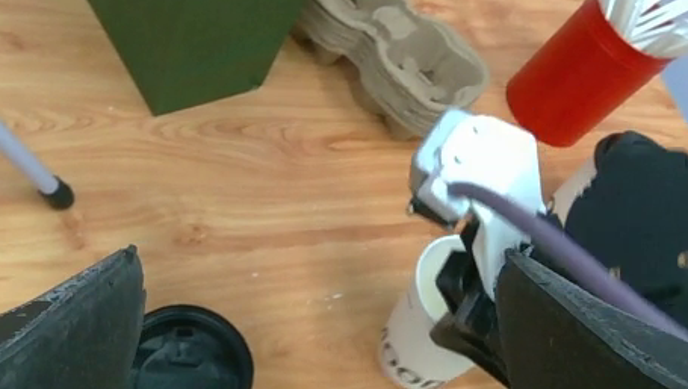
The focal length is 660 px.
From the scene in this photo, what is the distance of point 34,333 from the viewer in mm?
92

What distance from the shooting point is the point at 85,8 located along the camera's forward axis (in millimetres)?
578

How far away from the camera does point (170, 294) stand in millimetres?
478

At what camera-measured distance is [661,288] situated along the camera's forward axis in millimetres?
206

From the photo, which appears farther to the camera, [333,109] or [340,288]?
[333,109]

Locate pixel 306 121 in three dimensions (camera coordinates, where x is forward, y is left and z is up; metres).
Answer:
(0.615, 0.036, 0.068)

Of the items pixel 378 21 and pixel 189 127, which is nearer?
pixel 189 127

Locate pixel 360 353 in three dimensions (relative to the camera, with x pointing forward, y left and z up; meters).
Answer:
(0.517, -0.013, -0.125)

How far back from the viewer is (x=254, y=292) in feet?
1.662

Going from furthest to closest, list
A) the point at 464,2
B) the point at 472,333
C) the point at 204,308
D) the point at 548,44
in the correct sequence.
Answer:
the point at 464,2 → the point at 548,44 → the point at 204,308 → the point at 472,333

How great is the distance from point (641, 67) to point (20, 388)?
663 millimetres

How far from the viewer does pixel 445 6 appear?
798 mm

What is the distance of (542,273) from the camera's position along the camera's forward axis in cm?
12.9

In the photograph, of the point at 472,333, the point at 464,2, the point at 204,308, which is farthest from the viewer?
the point at 464,2

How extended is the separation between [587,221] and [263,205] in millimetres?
350

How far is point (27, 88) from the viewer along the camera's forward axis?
515 mm

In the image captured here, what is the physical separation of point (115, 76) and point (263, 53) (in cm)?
12.9

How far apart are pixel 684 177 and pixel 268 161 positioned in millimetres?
399

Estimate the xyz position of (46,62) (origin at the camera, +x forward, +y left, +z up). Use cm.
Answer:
(53.3, 24.7, 10.9)

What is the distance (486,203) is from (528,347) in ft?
0.485

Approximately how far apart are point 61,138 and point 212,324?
7.63 inches

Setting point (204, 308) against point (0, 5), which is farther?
point (0, 5)

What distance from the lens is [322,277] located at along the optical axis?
21.16 inches
